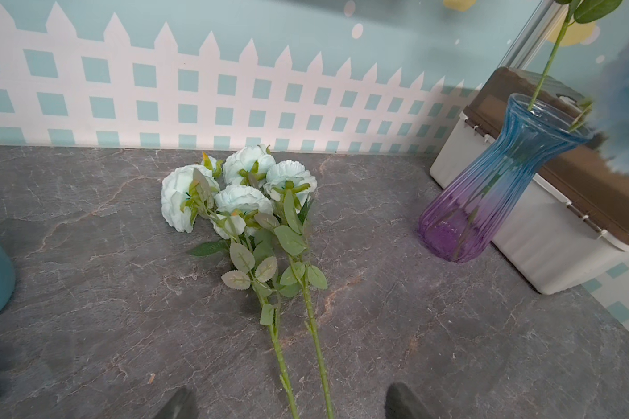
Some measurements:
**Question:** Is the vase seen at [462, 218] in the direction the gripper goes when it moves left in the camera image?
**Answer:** No

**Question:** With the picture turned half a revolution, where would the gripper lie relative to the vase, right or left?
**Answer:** Right

